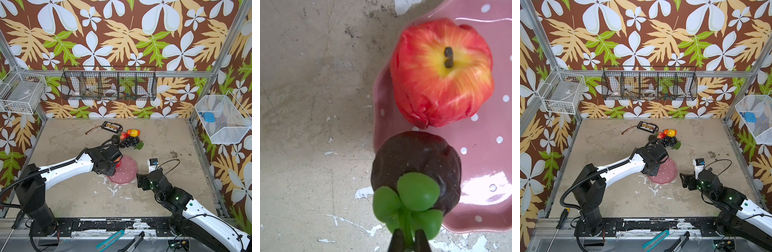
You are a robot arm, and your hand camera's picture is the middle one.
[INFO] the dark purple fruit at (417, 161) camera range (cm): 10.6
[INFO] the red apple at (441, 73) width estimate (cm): 6.1
